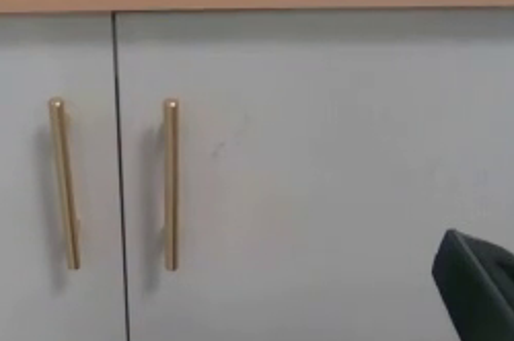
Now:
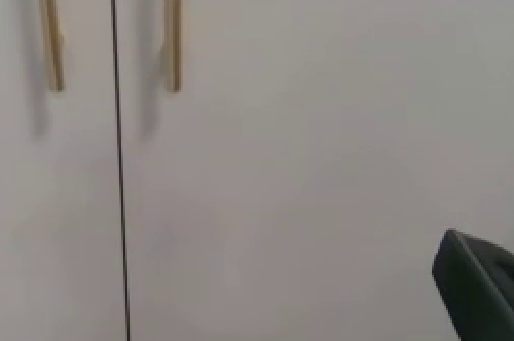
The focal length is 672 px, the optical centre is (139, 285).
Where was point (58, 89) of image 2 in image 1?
[75, 267]
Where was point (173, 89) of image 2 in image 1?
[172, 268]
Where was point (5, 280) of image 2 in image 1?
out of view
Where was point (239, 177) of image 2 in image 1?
[228, 321]
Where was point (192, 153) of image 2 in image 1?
[188, 303]
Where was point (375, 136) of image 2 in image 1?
[344, 292]
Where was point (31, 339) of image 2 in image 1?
out of view
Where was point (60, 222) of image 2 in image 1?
out of view
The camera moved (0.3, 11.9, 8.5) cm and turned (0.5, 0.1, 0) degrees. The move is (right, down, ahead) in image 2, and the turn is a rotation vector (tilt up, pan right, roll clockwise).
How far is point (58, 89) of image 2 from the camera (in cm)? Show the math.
In image 1: (75, 267)
Lens distortion: small
Without the rotation = (75, 267) rotated by (-0.5, -0.1, 0) degrees = (74, 273)
Shift in y = 273 - 89 = 184 px
Pixels from centre = 273 - 285 = -12 px
Depth = (focal length × move down - pixels from centre × move ahead) / shift = (672 × 11.9 - (-12) × 8.5) / 184 = (7996.8 - (-102)) / 184 = 8098.8 / 184 = 44.0 cm
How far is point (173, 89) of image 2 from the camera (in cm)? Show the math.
In image 1: (172, 268)
Lens distortion: small
Without the rotation = (172, 268) rotated by (-0.5, -0.1, 0) degrees = (171, 274)
Shift in y = 274 - 89 = 185 px
Pixels from centre = 274 - 285 = -11 px
Depth = (focal length × move down - pixels from centre × move ahead) / shift = (672 × 11.9 - (-11) × 8.5) / 185 = (7996.8 - (-93.5)) / 185 = 8090.3 / 185 = 43.7 cm
